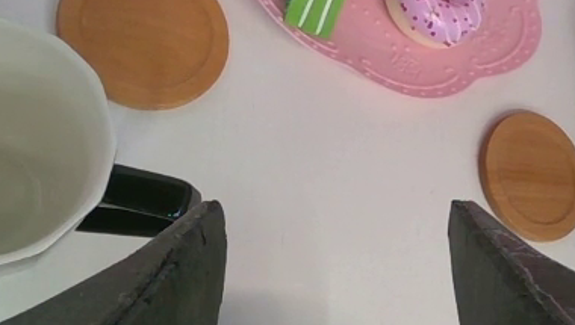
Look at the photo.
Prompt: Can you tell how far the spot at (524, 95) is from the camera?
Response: 446 millimeters.

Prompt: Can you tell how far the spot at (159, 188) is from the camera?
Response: 236 millimeters.

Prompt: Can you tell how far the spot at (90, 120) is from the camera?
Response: 232 millimeters.

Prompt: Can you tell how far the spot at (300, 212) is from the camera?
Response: 363 millimeters.

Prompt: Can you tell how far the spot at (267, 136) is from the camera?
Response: 367 millimeters.

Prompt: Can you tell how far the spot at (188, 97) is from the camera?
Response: 351 millimeters.

